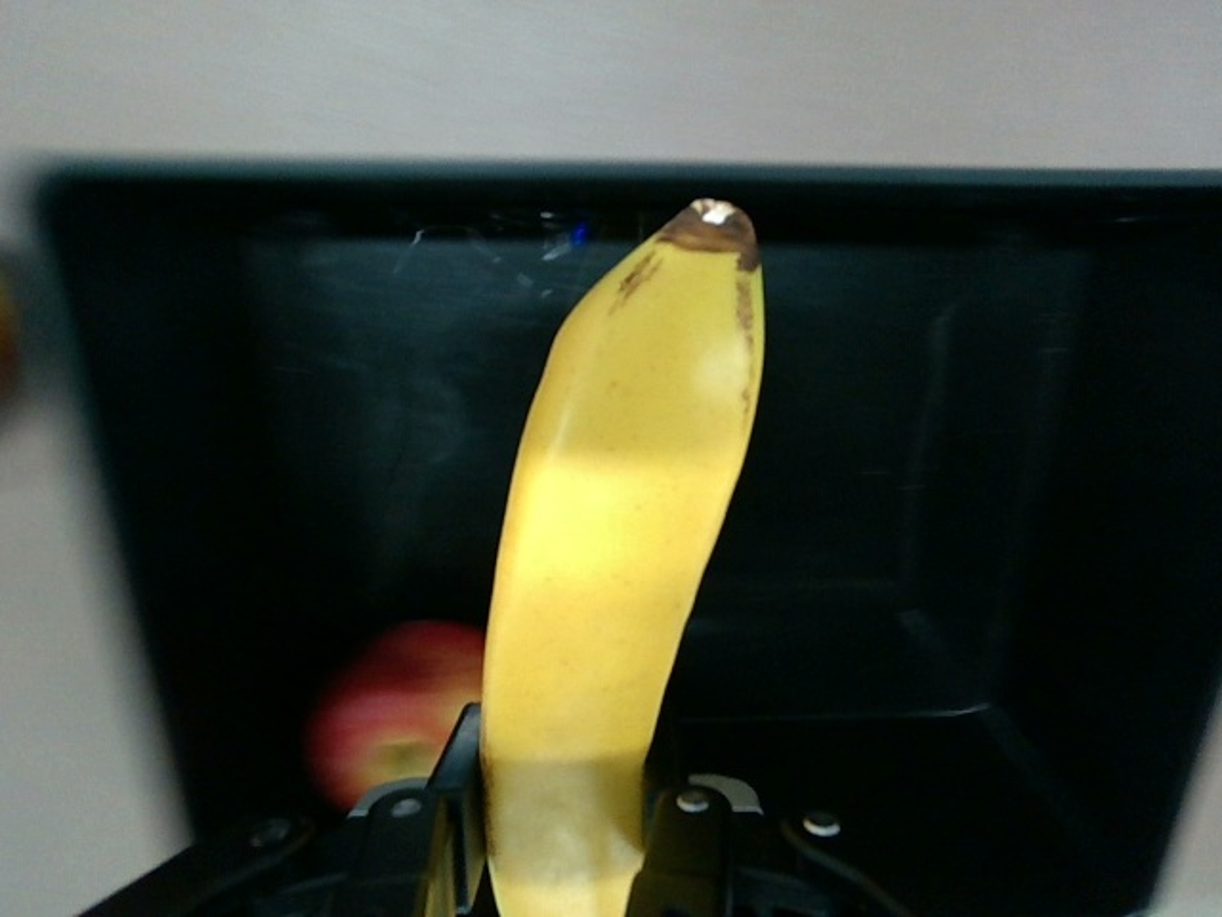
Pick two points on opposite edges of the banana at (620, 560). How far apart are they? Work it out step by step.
Physical size ≈ 3.2 cm
Opposite edges: (503, 531), (700, 580)
Apparent size = √((700 − 503)² + (580 − 531)²) = 203 px
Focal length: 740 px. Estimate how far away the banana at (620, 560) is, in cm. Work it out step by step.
Depth = focal length × physical size ÷ apparent size = 740 × 3.2 ÷ 203 = 11.7 cm
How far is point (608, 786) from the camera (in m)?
0.125
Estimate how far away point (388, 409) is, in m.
0.283
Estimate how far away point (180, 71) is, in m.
0.241
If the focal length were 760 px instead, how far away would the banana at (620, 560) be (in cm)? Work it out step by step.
Depth = focal length × physical size ÷ apparent size = 760 × 3.2 ÷ 203 = 12.0 cm
